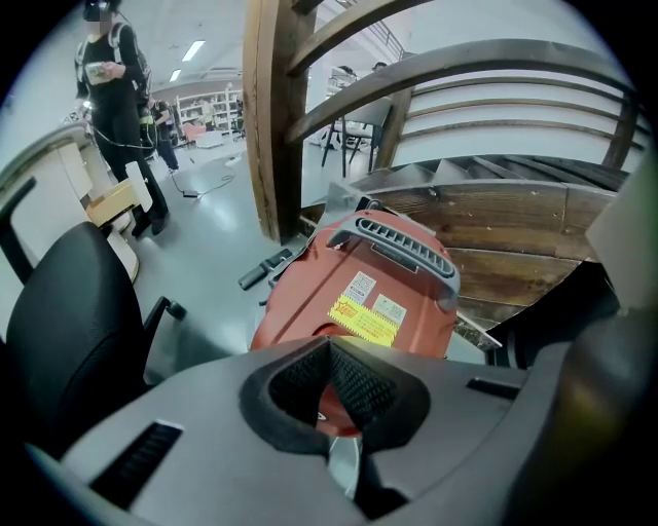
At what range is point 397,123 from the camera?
46.23 inches

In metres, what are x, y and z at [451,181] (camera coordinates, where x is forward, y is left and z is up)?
(0.322, -0.334, 0.209)

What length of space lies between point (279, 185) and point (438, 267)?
582 mm

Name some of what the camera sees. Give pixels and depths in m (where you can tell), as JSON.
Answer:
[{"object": "vacuum cleaner", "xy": [356, 298], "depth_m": 0.139}, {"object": "black office chair", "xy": [73, 318]}]

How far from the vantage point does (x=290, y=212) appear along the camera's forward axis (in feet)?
2.25

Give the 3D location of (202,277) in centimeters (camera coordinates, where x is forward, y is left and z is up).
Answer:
(61.6, 58.4, -8.6)

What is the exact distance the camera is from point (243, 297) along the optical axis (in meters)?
0.58

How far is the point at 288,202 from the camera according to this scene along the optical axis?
0.64 meters

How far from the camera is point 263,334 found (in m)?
0.12

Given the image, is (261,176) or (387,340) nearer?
(387,340)

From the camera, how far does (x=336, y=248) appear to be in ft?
0.57

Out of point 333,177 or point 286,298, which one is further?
point 333,177

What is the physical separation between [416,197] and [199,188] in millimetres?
1720

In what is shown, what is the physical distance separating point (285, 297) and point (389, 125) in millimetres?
1879

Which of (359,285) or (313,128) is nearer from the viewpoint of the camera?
(359,285)

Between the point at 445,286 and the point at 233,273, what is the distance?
752 mm

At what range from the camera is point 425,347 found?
113mm

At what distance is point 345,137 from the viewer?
4.102ft
